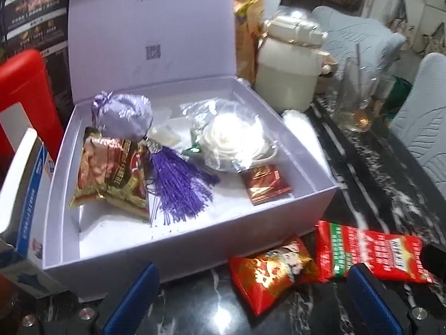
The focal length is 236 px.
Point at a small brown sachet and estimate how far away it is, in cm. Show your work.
Pixel: (265, 184)
Edge pixels: (246, 190), (282, 176)
Size in pixels = √((282 − 246)² + (190 − 176)²) = 39 px
Physical size ≈ 4.0 cm
Depth = focal length × physical size / size in pixels = 236 × 4.0 / 39 = 24.2 cm
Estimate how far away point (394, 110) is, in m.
1.679
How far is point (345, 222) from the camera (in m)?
0.230
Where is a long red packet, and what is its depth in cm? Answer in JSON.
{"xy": [369, 255], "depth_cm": 19.4}
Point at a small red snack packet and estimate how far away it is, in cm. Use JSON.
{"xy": [273, 278], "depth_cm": 14.9}
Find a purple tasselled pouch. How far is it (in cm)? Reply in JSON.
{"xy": [124, 115], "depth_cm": 19.3}
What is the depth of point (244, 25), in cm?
26.5
